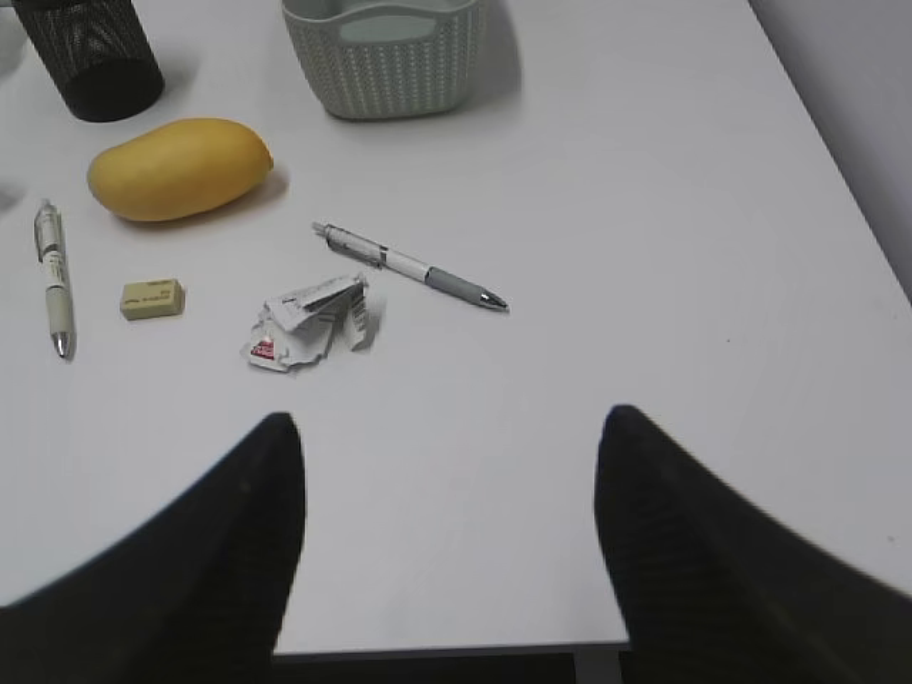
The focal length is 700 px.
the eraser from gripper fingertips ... 36 cm
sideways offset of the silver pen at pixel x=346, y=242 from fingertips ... 6 cm to the left
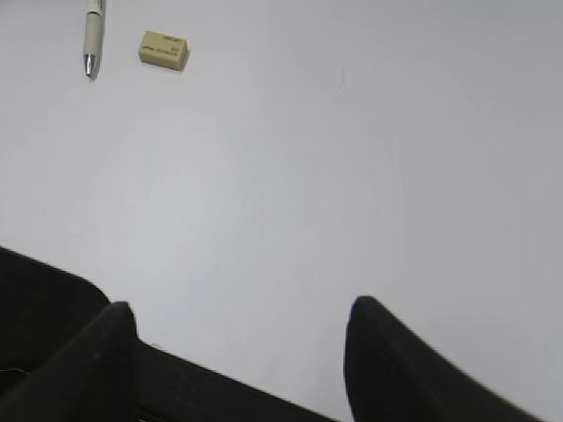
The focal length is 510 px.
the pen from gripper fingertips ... 33 cm
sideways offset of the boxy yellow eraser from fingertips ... 6 cm to the left
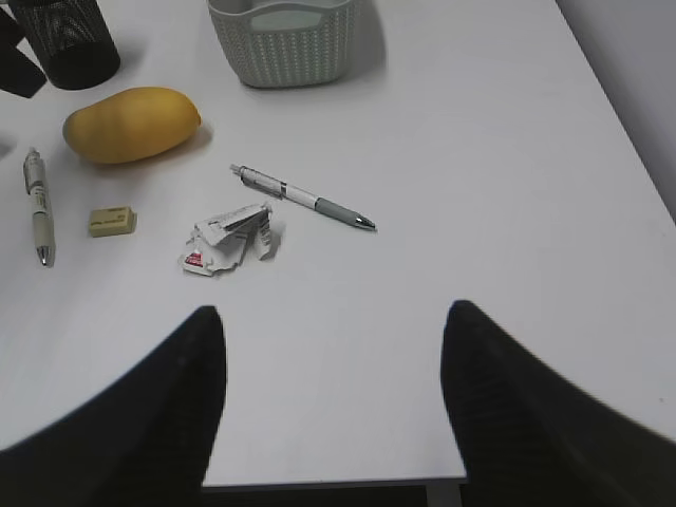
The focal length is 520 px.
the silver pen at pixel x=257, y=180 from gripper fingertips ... 35 cm
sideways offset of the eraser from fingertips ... 18 cm to the left
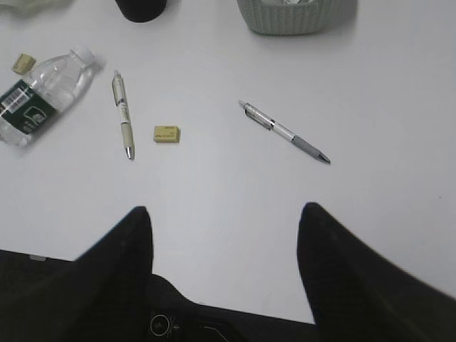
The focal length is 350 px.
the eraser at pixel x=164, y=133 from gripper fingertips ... 37 cm
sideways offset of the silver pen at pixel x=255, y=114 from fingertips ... 5 cm to the right
